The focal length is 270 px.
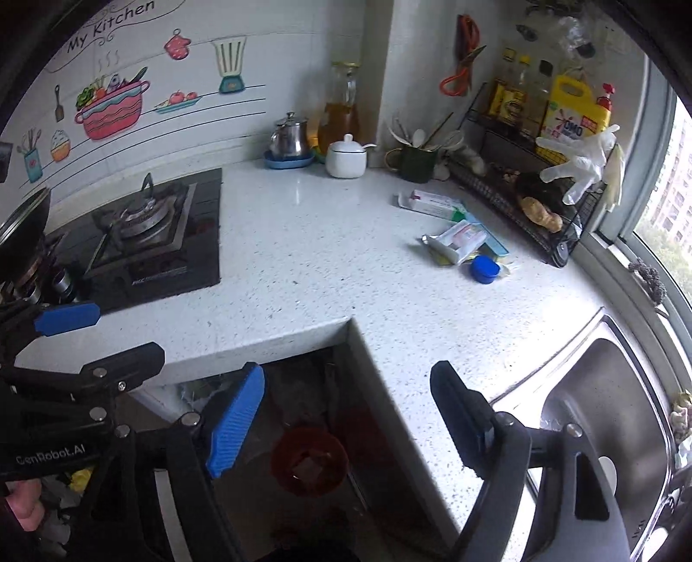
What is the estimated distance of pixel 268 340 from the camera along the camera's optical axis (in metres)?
0.249

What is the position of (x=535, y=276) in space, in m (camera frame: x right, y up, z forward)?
(0.316, 0.030, 0.359)

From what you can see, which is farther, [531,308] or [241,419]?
[531,308]

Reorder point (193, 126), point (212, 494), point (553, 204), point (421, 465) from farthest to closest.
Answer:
point (193, 126) > point (553, 204) > point (421, 465) > point (212, 494)

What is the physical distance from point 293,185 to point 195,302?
316 mm

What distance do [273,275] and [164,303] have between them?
0.144m

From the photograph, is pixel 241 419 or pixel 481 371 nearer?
pixel 241 419

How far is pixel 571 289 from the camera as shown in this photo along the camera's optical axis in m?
0.349

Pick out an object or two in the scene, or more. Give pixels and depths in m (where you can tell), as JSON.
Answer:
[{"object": "flat white box", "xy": [427, 202], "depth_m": 0.429}, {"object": "red bin", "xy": [309, 460], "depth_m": 0.725}, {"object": "blue round lid", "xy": [485, 268], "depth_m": 0.326}, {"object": "steel sink", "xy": [606, 415]}, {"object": "crumpled white packet", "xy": [458, 240], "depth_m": 0.365}]

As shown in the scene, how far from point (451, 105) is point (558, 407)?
648 millimetres

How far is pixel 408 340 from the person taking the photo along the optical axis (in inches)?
10.21

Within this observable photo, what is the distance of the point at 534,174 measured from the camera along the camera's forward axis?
1.321 feet

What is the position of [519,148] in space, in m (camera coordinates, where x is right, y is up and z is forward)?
(0.426, 0.362, 0.472)

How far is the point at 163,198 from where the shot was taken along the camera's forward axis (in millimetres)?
358

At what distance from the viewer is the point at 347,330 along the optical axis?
11.35 inches

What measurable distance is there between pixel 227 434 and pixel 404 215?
42.8 cm

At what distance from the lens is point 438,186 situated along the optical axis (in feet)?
1.779

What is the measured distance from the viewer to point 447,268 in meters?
0.345
